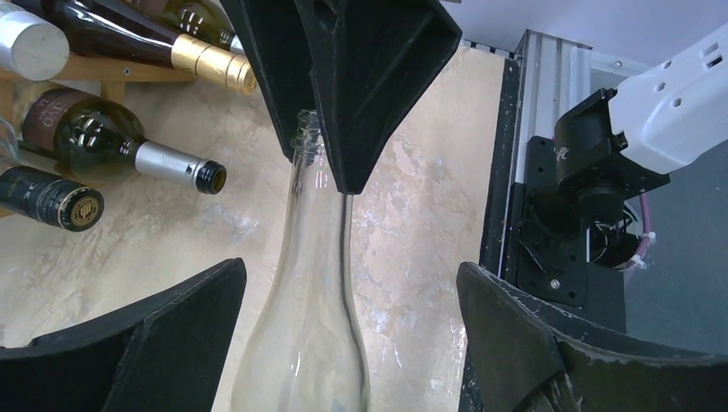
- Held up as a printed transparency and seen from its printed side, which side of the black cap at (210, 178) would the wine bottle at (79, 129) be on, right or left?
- Left.
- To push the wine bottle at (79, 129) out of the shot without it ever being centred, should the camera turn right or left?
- Right.
